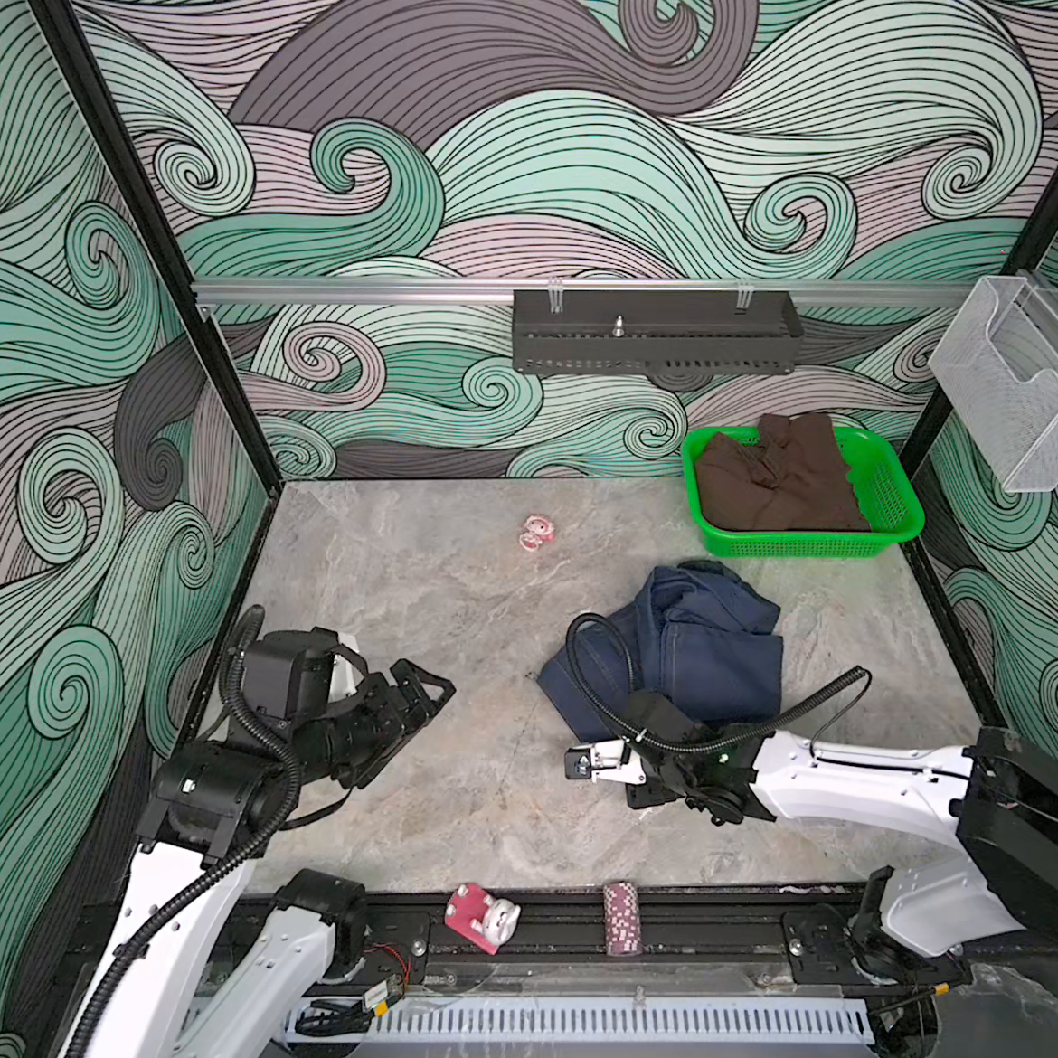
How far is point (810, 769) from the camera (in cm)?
55.5
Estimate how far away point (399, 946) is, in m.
0.746
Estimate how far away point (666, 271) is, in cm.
98.6
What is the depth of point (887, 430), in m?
1.215
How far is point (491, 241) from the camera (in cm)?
95.9
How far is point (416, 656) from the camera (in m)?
0.996
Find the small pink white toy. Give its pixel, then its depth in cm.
(537, 530), 113.3 cm
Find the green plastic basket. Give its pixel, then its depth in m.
(892, 506), 1.135 m
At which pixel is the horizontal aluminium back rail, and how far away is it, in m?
(815, 291), 0.992 m
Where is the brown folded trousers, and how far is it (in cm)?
(797, 475), 116.1 cm
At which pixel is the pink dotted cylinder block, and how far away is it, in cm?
(622, 912), 74.3 cm
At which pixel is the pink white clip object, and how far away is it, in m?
(488, 922), 0.699 m
